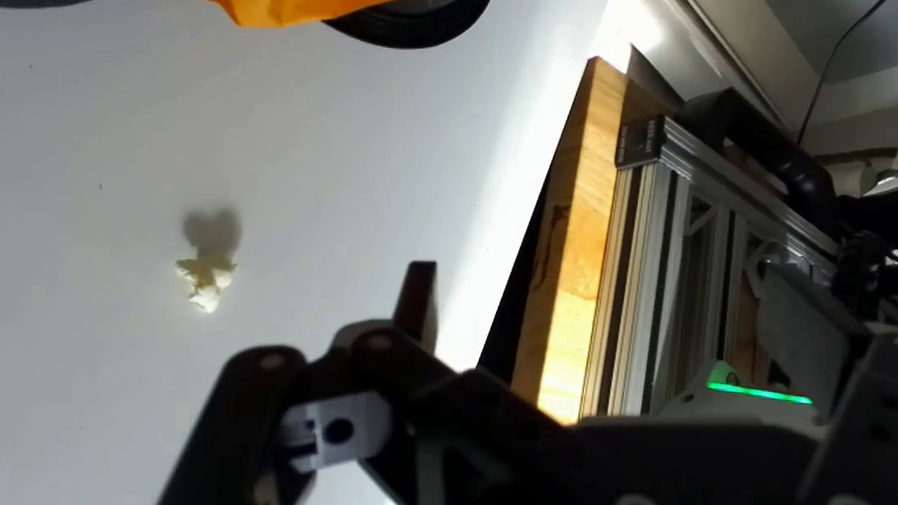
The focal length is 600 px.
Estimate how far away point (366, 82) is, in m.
0.33
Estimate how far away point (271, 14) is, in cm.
25.1
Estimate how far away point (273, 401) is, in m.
0.10
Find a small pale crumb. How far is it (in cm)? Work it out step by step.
Position in the image: (206, 271)
Edges: (205, 258), (210, 312)
Apparent span = sqrt((210 - 205)**2 + (312 - 258)**2) = 54 px
Physical span ~ 2.4 cm
Depth = focal length * physical span / apparent span = 600 * 2.4 / 54 = 26.7 cm
